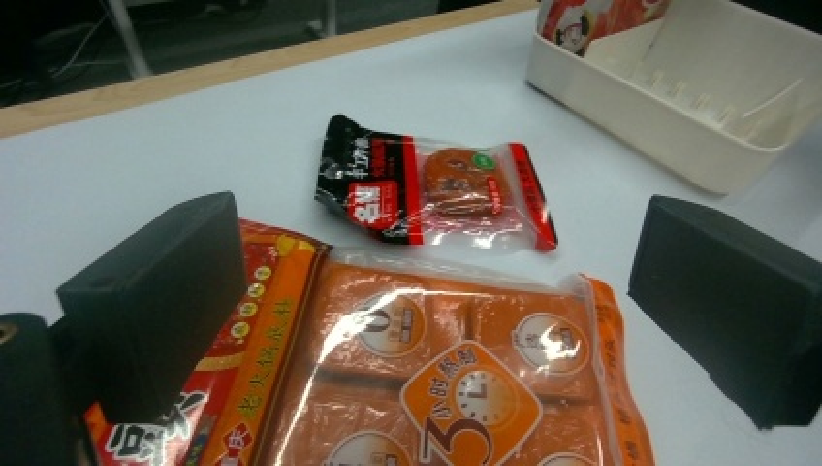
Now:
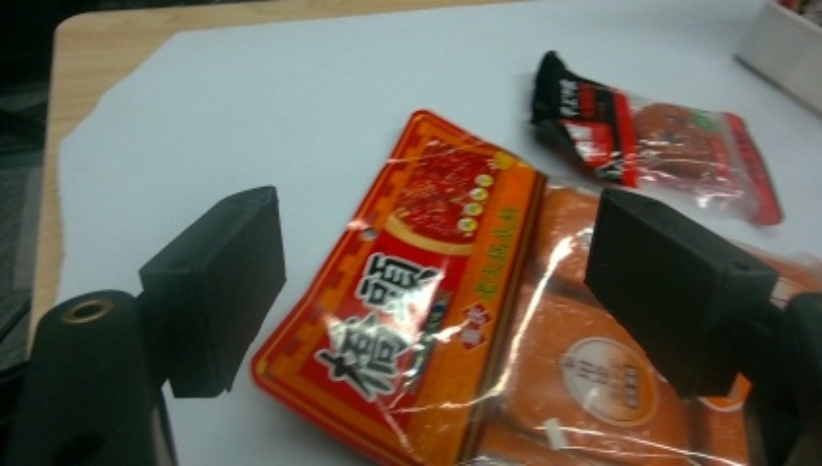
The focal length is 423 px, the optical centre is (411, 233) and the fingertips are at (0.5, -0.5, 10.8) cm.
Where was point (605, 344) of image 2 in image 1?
[369, 437]
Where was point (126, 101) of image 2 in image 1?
out of view
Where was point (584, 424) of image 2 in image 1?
out of view
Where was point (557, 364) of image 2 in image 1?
out of view
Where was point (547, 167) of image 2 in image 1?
[337, 239]
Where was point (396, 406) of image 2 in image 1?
out of view
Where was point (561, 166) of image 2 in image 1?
[352, 234]
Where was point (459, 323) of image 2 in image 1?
[218, 454]
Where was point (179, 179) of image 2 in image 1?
out of view
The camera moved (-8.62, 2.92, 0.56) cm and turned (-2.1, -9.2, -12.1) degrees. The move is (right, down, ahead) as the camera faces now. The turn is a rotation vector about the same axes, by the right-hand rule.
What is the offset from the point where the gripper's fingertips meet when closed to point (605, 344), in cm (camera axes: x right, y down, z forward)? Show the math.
In image 1: (369, 437)
Lens distortion: small
Without the rotation = (369, 437) rotated by (2.1, 9.2, 12.1) degrees = (398, 410)
Disparity in x = 398 - 605 = -207 px
Pixels from centre = 398 - 411 = -13 px
Depth = (focal length * move right - pixels from centre * move ahead) / disparity = (423 * (-8.62) - (-13) * 0.56) / (-207) = (-3646.26 - (-7.28)) / (-207) = -3638.98 / (-207) = 17.6 cm
Right of the camera ~ 8.2 cm
Down from the camera ~ 4.7 cm
Offset = (right, down, depth) - fingertips = (8.2, 4.7, 17.6) - (0.5, -0.5, 10.8) = (7.7, 5.2, 6.8) cm
Between the fingers? no
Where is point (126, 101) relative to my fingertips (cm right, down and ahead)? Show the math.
In image 1: out of view, so can't triangulate
Depth by eye ~ 25.2 cm
Right of the camera = (x - centre x) * depth / focal length = (126 - 411) * 25.2 / 423 = -17.0 cm
Down from the camera = (y - centre y) * depth / focal length = (101 - 233) * 25.2 / 423 = -7.9 cm
Offset = (right, down, depth) - fingertips = (-17.0, -7.9, 25.2) - (0.5, -0.5, 10.8) = (-17.5, -7.4, 14.4) cm
Between the fingers? no
